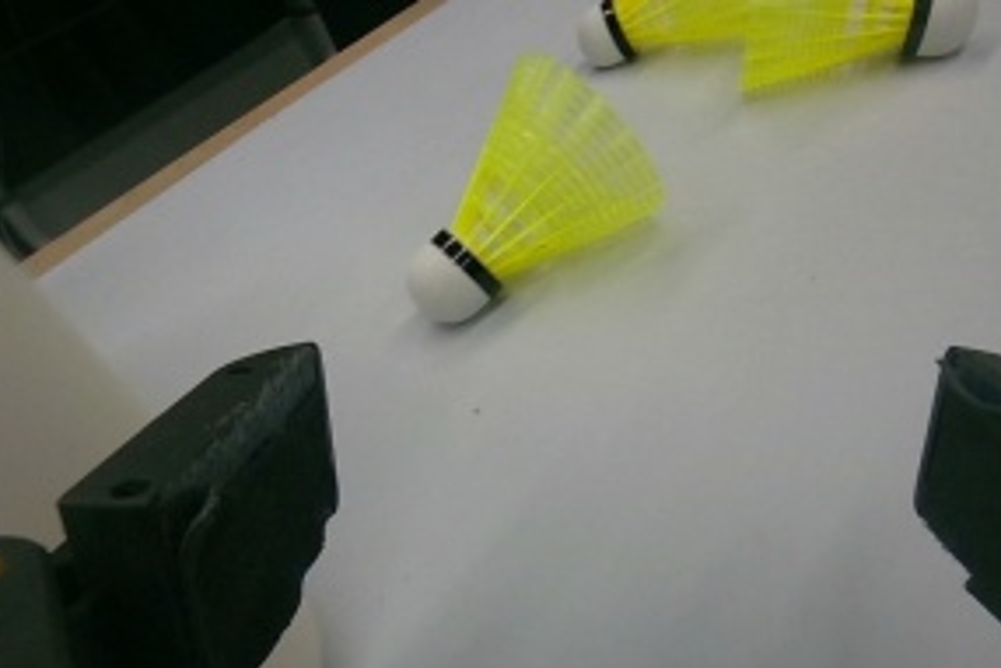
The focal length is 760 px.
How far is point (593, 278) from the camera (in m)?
0.246
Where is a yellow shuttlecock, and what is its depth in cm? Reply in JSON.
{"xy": [810, 36], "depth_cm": 28.3}
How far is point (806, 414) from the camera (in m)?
0.184
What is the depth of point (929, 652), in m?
0.137
